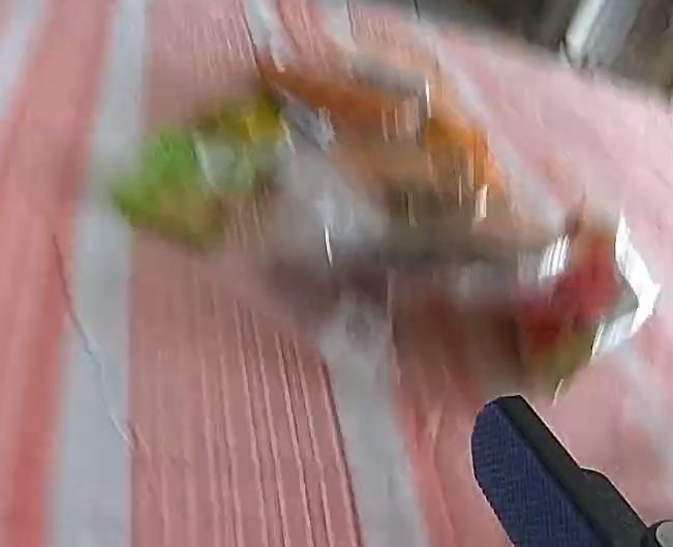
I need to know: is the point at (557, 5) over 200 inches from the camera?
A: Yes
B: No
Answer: B
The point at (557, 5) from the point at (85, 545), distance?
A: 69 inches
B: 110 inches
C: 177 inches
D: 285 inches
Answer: B
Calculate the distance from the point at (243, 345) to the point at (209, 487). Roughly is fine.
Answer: 3 inches
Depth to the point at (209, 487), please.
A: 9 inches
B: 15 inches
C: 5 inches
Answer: A
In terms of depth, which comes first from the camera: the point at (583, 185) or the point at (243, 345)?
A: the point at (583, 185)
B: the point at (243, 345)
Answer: B
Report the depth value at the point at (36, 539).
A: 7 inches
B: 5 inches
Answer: A
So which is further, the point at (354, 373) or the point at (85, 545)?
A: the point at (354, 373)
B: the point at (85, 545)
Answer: A
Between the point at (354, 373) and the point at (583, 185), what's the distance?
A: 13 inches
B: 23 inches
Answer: A
